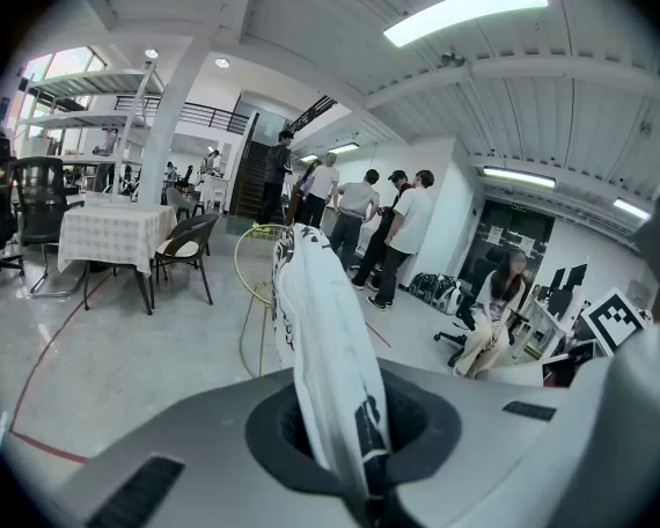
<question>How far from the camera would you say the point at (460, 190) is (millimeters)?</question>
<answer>2570 millimeters</answer>
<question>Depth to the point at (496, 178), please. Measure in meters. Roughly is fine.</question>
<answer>2.53 meters</answer>
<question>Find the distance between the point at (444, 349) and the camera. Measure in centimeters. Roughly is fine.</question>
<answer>139 centimeters</answer>
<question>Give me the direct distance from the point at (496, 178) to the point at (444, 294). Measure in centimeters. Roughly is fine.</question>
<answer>288 centimeters</answer>
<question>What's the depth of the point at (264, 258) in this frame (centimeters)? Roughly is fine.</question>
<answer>244 centimeters</answer>
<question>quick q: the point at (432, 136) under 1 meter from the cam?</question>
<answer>nope</answer>
